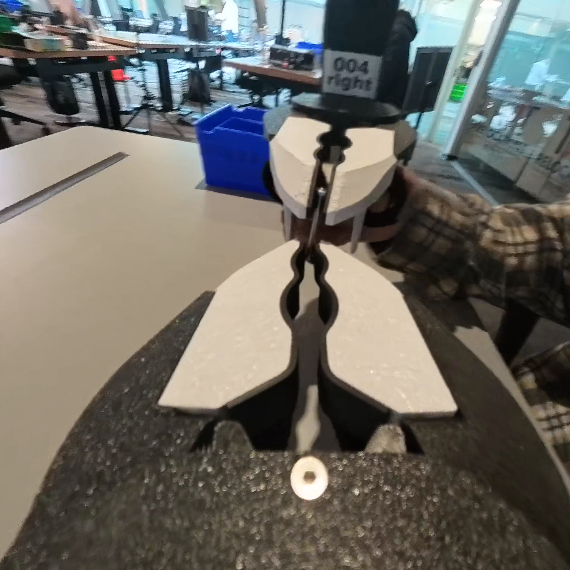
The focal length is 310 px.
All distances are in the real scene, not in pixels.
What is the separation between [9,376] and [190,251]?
0.199 meters

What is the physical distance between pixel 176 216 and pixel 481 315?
68.1cm

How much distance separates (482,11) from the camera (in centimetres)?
348.9

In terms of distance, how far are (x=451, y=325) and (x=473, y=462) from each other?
313mm

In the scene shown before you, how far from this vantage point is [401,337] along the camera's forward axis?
0.260 feet

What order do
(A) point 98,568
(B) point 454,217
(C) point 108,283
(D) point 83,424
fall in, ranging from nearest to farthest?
(A) point 98,568 → (D) point 83,424 → (B) point 454,217 → (C) point 108,283

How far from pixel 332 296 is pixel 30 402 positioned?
25.0cm

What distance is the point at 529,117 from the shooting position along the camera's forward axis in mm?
2499

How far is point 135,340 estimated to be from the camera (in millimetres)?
284

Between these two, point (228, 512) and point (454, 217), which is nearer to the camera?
point (228, 512)

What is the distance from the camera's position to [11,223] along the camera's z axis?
15.91 inches

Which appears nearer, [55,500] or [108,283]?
[55,500]

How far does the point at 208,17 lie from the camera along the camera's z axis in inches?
129.83

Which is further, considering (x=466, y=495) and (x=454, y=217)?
(x=454, y=217)

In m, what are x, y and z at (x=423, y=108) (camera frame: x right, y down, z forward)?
(0.769, -0.982, 1.566)

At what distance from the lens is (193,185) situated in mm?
544

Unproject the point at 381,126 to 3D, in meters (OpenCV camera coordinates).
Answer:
(0.059, -0.097, 0.175)

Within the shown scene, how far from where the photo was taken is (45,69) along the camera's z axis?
1.859m

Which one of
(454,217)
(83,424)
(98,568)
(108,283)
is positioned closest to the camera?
(98,568)

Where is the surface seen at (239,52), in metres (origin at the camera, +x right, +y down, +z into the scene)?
(-0.711, -3.790, 4.804)

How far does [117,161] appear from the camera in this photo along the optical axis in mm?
594

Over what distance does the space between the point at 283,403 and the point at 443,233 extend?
26.7 centimetres

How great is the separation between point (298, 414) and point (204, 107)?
501.6 centimetres
